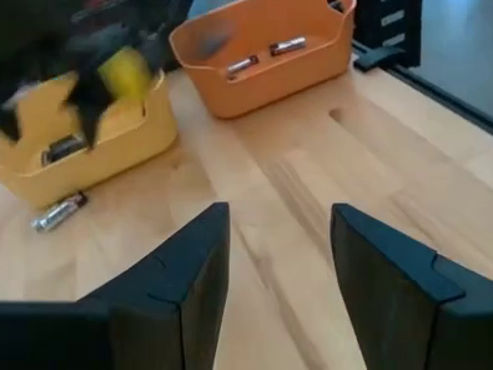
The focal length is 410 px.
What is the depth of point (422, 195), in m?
0.317
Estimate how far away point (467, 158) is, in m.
0.333
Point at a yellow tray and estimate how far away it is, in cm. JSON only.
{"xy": [137, 131], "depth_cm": 41.6}
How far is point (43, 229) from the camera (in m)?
0.405
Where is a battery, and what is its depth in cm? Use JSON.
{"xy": [60, 213], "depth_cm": 40.5}
